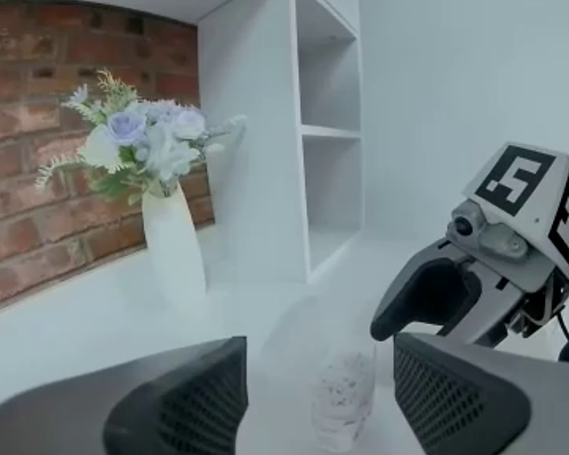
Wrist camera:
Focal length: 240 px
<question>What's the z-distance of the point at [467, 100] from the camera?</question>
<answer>Maybe 42.0 cm.</answer>
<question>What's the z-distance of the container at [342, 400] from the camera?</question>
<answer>Maybe 12.9 cm.</answer>
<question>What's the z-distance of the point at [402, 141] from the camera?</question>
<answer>Maybe 53.1 cm.</answer>
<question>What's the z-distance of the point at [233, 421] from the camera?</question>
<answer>Maybe 7.6 cm.</answer>
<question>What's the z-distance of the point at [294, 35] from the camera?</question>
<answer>Maybe 29.4 cm.</answer>
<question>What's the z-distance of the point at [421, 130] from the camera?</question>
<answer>Maybe 49.8 cm.</answer>
